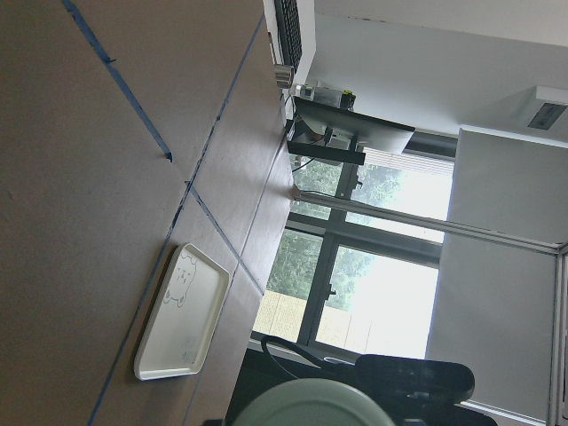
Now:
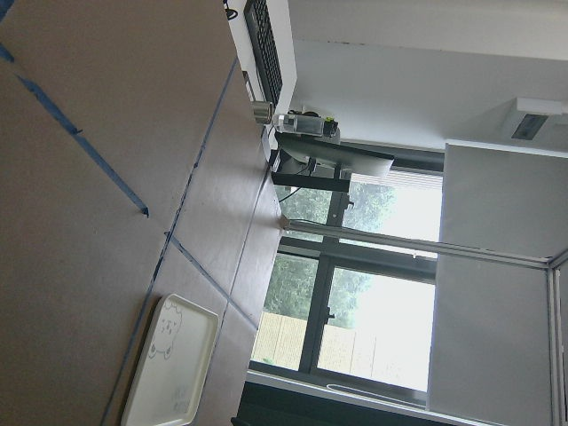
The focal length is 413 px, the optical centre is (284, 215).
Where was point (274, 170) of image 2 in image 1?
[289, 139]
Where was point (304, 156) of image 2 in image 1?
[321, 125]
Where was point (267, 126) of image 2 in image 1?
[285, 93]
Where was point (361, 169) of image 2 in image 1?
[378, 142]
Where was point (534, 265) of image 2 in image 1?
[545, 250]
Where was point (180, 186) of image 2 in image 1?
[202, 137]
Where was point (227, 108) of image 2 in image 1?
[251, 65]
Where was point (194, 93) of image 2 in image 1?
[221, 43]
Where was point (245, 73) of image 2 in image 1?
[269, 34]
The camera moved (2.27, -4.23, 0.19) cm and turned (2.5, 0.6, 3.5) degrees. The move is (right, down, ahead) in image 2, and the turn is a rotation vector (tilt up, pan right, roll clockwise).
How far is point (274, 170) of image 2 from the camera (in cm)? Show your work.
Same point in image 1: (289, 139)
Lens distortion: small
Without the rotation = (289, 139) rotated by (-2.5, -0.6, -3.5) degrees = (281, 157)
Disparity in y = 157 − 170 = -13 px
Pixels from centre = 157 − 215 = -58 px
Depth = (focal length × move down − pixels from centre × move ahead) / disparity = (413 × (-4.23) − (-58) × 0.19) / (-13) = (-1746.99 − (-11.02)) / (-13) = -1735.97 / (-13) = 133.5 cm
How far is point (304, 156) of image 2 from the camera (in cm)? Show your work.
Same point in image 1: (321, 125)
Lens distortion: small
Without the rotation = (321, 125) rotated by (-2.5, -0.6, -3.5) degrees = (311, 142)
Disparity in y = 142 − 156 = -14 px
Pixels from centre = 142 − 215 = -73 px
Depth = (focal length × move down − pixels from centre × move ahead) / disparity = (413 × (-4.23) − (-73) × 0.19) / (-14) = (-1746.99 − (-13.87)) / (-14) = -1733.12 / (-14) = 123.8 cm
